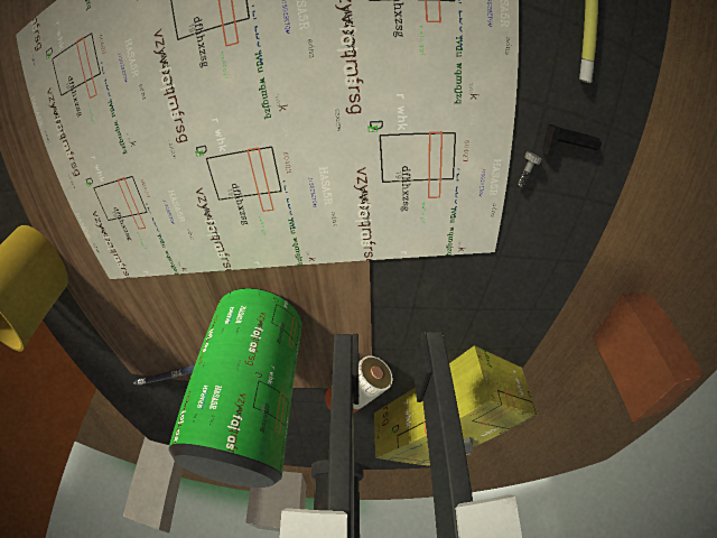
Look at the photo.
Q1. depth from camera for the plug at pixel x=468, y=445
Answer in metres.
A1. around 0.267 m

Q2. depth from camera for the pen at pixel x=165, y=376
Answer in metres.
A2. around 0.295 m

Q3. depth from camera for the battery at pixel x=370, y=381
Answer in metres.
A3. around 0.248 m

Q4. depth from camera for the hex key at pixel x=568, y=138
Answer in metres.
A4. around 0.145 m

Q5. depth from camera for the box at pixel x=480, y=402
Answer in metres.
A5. around 0.230 m

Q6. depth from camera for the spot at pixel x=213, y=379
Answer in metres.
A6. around 0.158 m

